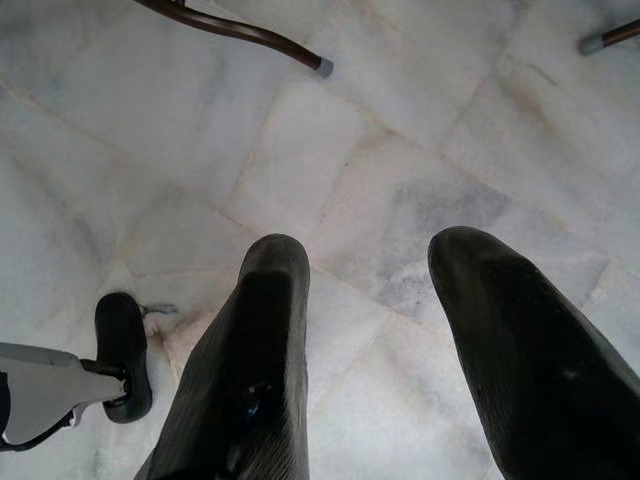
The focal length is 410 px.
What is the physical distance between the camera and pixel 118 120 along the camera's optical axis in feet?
2.194

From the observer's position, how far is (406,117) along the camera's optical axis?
665 millimetres

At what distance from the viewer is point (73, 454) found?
629 mm

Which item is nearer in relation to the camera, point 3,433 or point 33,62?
point 3,433

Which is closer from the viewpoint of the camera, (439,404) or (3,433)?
(3,433)

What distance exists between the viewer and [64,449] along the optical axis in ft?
2.066

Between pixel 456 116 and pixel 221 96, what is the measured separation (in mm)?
391

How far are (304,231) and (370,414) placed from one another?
1.007 feet

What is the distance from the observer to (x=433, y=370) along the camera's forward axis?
0.634 meters

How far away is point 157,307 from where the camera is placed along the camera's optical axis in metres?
0.642

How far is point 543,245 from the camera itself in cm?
64.9

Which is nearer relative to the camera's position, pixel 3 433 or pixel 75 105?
pixel 3 433

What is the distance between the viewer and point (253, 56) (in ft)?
2.214

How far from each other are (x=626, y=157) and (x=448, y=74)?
0.321 meters

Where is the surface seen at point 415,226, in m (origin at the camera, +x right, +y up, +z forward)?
(0.152, 0.011, 0.651)

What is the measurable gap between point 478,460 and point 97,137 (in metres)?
0.805

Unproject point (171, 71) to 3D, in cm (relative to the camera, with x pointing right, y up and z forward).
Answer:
(-25.1, 27.2, 67.4)

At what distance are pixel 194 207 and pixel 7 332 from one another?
0.358 meters

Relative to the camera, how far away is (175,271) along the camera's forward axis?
64.6 cm

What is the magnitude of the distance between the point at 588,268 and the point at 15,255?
3.047ft

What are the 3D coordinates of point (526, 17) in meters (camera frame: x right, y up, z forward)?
(0.347, 0.364, 0.678)
